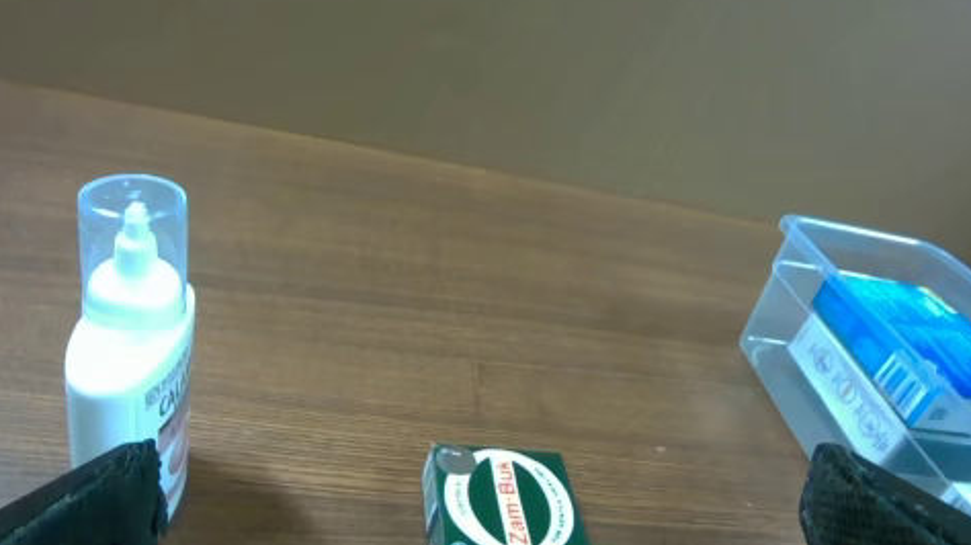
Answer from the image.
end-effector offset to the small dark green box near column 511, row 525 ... Right: 10 mm, down: 144 mm and forward: 116 mm
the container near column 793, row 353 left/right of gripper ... Right
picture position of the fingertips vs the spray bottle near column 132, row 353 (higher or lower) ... Lower
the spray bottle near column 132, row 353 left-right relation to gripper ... Left
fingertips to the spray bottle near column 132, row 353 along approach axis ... 90 mm
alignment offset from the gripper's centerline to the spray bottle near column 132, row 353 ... Left: 105 mm and down: 44 mm
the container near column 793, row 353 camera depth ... 415 mm
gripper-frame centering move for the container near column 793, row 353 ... Right: 191 mm and down: 173 mm
